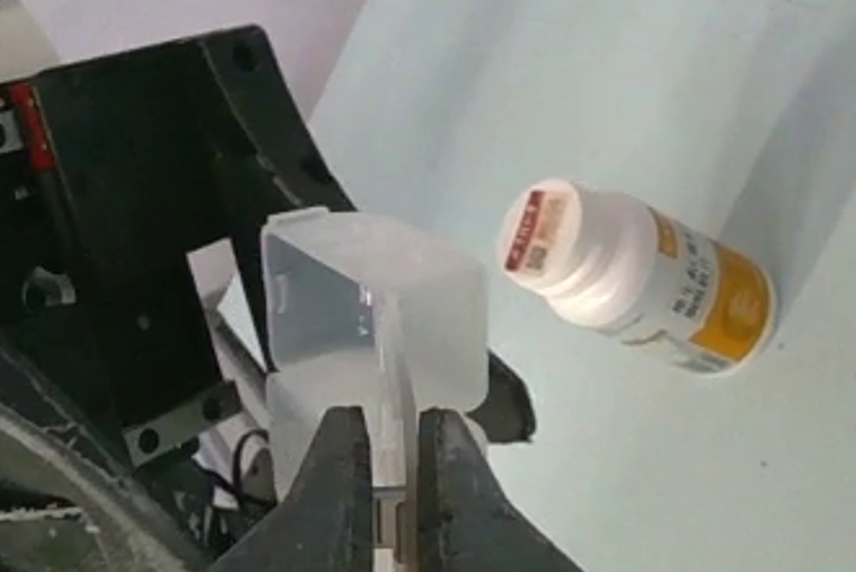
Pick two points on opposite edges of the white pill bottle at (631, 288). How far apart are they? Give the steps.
Actual size ≈ 4.7 cm
Edge pixels: (608, 335), (668, 215)
Apparent size = √((668 − 608)² + (335 − 215)²) = 134 px
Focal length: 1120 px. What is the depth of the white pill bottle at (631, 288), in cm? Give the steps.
Depth = focal length × actual size ÷ apparent size = 1120 × 4.7 ÷ 134 = 39.3 cm
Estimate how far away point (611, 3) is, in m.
0.56
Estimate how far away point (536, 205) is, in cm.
39.0
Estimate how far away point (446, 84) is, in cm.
66.7
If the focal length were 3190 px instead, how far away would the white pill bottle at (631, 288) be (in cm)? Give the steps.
Depth = focal length × actual size ÷ apparent size = 3190 × 4.7 ÷ 134 = 111.9 cm
